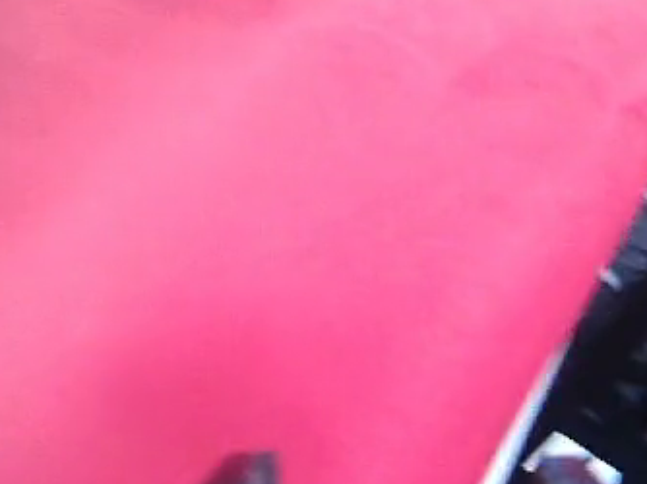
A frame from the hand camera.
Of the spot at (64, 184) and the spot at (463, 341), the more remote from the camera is the spot at (463, 341).
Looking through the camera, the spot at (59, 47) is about 183 mm away.
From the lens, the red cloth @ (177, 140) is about 192 mm away.
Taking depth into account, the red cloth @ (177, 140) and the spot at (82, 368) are 48 mm apart.
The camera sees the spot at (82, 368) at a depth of 184 mm.
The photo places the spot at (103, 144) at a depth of 186 mm.
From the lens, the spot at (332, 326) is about 205 mm away.
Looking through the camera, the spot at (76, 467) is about 183 mm away.
